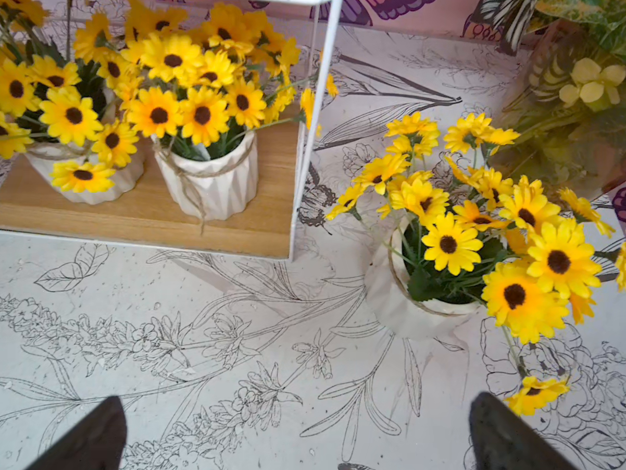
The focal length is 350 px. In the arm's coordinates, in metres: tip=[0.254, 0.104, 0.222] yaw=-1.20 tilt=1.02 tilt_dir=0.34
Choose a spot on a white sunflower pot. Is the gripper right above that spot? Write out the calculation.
White sunflower pot: at (218, 184)
Spot straight below the gripper: (287, 436)
Offset right in the image ~ -0.064 m
Offset up in the image ~ 0.170 m
Image right, in the arm's axes = (cos(yaw), sin(yaw)) = (cos(-1.20), sin(-1.20)) = (0.362, -0.932)
Image up, in the arm's axes = (-sin(yaw), cos(yaw)) = (0.932, 0.362)
Move = offset right * image right + offset up * image up = -0.064 * (0.362, -0.932) + 0.170 * (0.932, 0.362) = (0.135, 0.121) m
Goal = tip + move = (0.254, 0.104) + (0.135, 0.121) = (0.389, 0.225) m
Distance to move = sqrt(0.135**2 + 0.121**2) = 0.181 m
Lined up (within 0.02 m)? 0.181 >= 0.02, so no
